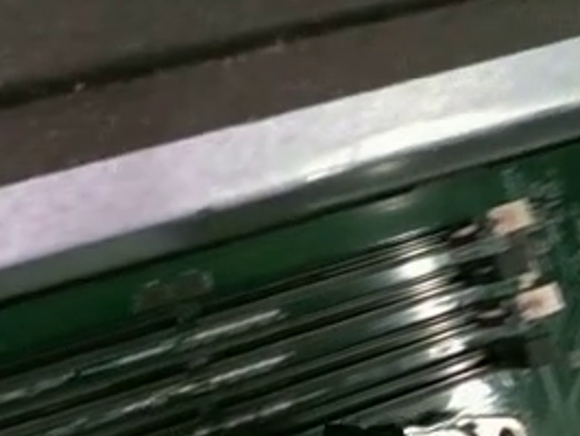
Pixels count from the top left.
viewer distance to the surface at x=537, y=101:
64 millimeters.
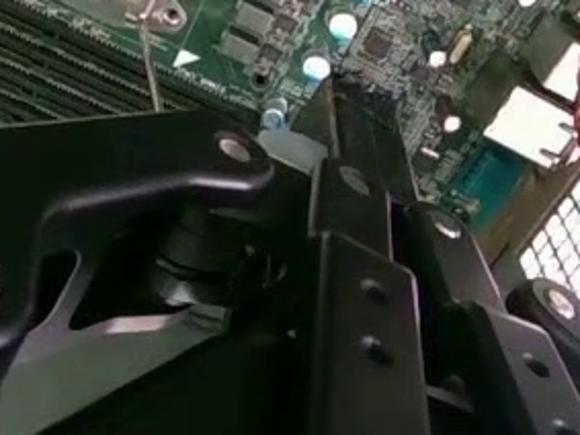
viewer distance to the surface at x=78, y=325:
103 millimeters.
